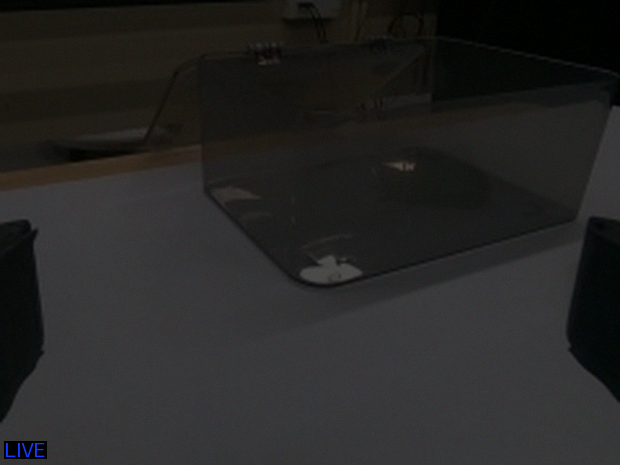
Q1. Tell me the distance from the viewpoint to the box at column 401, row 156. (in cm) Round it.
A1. around 29 cm

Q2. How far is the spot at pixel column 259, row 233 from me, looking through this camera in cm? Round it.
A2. around 34 cm

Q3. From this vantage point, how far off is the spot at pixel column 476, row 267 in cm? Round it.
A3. around 34 cm

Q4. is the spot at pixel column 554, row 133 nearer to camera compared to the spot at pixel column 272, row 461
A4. no

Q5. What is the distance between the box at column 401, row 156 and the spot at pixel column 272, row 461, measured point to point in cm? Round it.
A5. around 16 cm

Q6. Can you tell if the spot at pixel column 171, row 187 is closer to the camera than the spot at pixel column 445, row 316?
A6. no

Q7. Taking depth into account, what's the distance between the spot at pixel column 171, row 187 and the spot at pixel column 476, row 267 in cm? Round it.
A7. around 22 cm

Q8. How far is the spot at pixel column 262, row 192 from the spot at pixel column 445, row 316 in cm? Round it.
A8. around 12 cm

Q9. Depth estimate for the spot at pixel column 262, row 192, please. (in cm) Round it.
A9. around 32 cm

